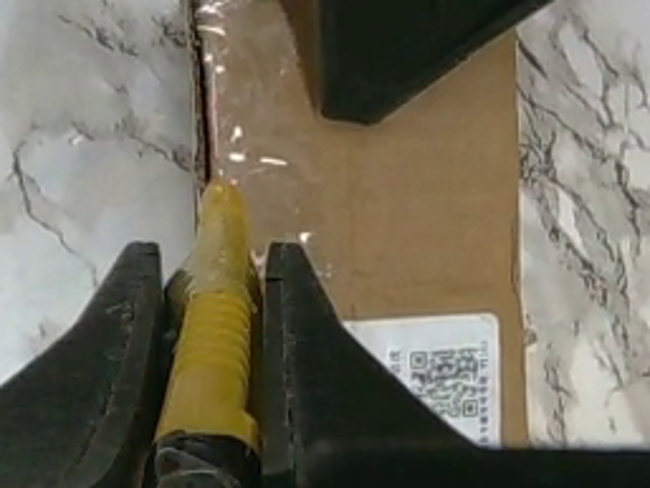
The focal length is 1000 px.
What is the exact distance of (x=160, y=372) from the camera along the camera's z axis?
10.7 centimetres

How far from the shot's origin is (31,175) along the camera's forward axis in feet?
0.91

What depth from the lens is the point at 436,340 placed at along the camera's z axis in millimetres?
228

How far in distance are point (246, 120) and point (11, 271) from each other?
0.339 ft

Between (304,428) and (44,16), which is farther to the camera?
(44,16)

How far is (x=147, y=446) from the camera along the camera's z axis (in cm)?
9.5

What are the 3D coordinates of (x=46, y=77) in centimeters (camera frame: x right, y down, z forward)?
(-7.9, -4.7, 27.5)

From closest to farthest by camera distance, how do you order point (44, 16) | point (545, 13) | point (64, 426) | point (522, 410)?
1. point (64, 426)
2. point (522, 410)
3. point (44, 16)
4. point (545, 13)

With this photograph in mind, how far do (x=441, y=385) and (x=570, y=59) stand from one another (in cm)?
12.5

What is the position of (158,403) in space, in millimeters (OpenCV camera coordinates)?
(-17, 16, 103)

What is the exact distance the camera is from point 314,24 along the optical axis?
0.709ft

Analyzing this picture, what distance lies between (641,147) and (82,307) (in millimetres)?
177

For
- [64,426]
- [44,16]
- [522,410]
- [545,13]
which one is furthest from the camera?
[545,13]

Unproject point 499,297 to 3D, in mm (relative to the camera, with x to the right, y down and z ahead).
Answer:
(39, 12, 232)

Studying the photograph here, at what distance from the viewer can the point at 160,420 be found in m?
0.10

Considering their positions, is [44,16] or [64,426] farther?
[44,16]

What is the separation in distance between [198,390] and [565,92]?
23.4 centimetres

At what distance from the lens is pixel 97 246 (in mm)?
285

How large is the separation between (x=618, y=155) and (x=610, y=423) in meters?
0.08

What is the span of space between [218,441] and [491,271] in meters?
0.15

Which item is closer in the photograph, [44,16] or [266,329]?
[266,329]

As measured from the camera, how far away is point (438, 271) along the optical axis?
22.8 centimetres

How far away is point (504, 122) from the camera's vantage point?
8.90 inches
